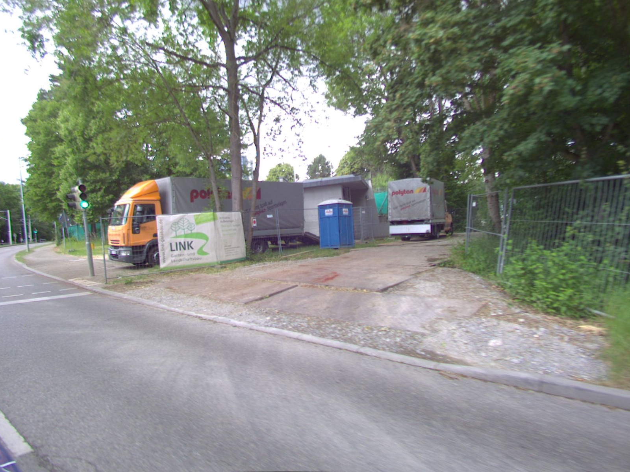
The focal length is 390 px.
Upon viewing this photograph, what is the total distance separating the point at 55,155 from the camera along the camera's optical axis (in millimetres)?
30739

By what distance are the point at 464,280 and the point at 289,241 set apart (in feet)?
42.6

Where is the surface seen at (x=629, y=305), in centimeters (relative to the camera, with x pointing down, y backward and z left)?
(84, -523, -393)

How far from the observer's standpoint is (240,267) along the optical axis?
41.4 ft

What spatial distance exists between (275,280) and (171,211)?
24.7 ft

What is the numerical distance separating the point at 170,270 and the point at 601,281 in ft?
35.4

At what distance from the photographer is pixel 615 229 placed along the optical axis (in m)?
6.06

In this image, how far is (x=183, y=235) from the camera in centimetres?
1248

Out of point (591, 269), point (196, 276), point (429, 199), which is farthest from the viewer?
point (429, 199)

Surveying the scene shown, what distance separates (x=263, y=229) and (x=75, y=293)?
366 inches

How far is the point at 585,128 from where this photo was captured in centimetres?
625

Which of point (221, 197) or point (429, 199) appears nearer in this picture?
point (221, 197)

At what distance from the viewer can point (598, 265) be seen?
6.19m

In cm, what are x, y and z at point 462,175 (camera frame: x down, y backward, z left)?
(-486, -3334, -1208)

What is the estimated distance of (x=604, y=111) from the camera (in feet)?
18.5

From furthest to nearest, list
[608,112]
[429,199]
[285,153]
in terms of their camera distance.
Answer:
1. [429,199]
2. [285,153]
3. [608,112]

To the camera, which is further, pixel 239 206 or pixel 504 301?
pixel 239 206

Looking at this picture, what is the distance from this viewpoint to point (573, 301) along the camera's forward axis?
5.90m

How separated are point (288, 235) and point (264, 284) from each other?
10.4 m

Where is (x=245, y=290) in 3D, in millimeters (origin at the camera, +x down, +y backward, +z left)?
(1169, -8580, 1548)

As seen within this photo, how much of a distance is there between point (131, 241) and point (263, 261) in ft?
16.3

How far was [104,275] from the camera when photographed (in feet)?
43.6

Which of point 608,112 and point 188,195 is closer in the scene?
point 608,112
